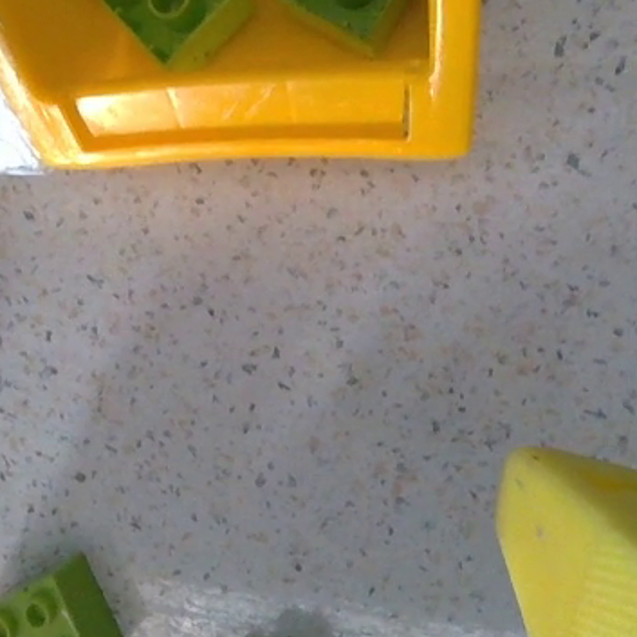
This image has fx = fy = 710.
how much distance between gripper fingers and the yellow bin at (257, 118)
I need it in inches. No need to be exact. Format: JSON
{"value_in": 4}
